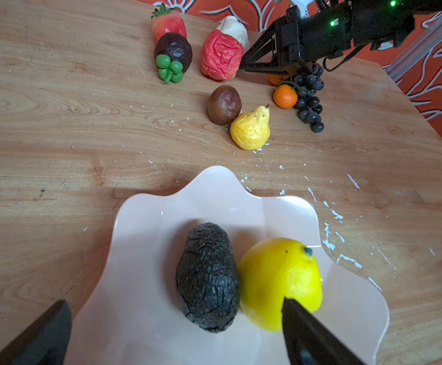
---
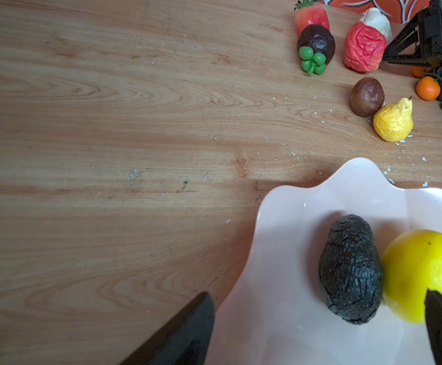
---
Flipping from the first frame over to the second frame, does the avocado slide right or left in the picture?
right
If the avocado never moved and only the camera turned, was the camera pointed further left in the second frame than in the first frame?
yes
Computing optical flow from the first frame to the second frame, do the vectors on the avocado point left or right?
right
